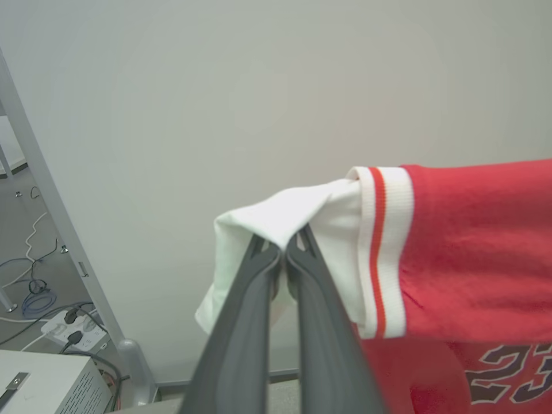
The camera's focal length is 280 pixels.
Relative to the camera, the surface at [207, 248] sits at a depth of 48.1 centimeters.
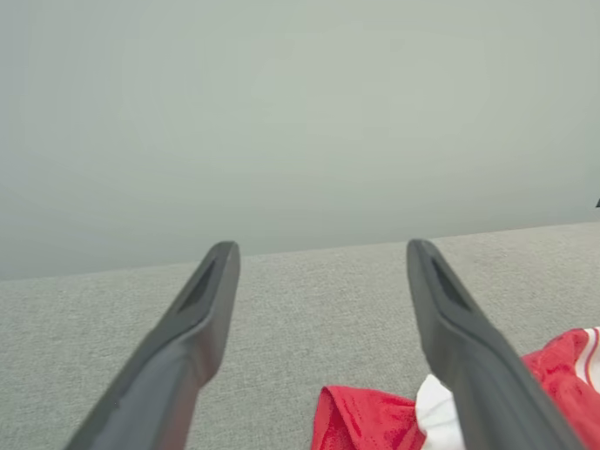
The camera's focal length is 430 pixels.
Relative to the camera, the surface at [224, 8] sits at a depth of 49.7 centimeters.
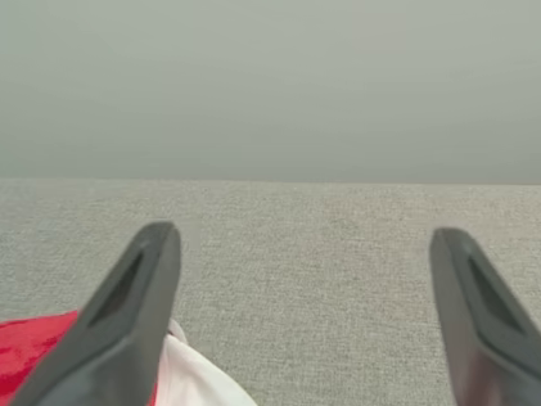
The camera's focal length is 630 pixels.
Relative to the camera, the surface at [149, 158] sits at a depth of 73.6 centimeters.
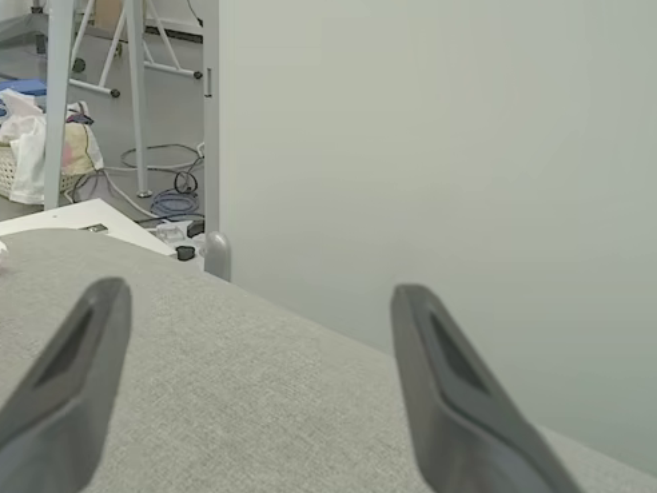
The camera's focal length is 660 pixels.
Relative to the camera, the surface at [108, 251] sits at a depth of 56.0 centimeters.
